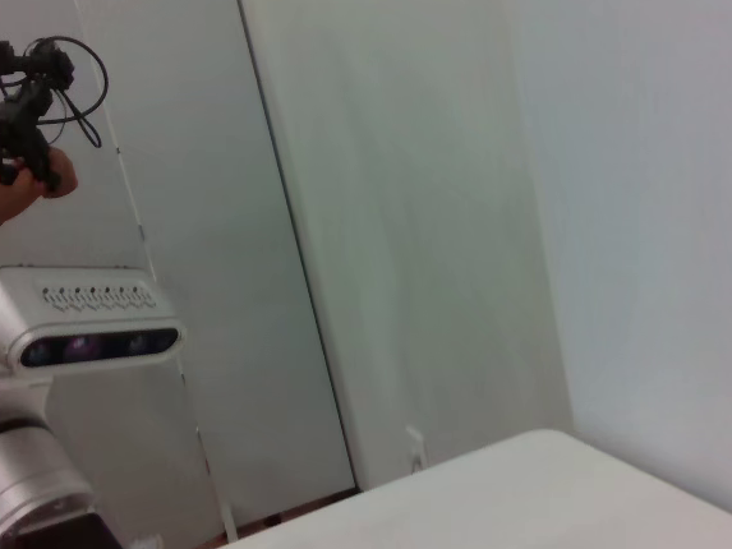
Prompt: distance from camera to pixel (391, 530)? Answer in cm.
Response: around 65.9 cm

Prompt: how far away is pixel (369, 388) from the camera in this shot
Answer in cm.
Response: around 176.0 cm

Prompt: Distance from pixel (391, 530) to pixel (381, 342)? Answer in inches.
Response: around 37.8 in

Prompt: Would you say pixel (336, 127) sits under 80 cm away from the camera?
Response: no

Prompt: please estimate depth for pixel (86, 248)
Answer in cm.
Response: around 178.2 cm

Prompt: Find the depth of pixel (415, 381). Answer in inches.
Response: around 59.5 in

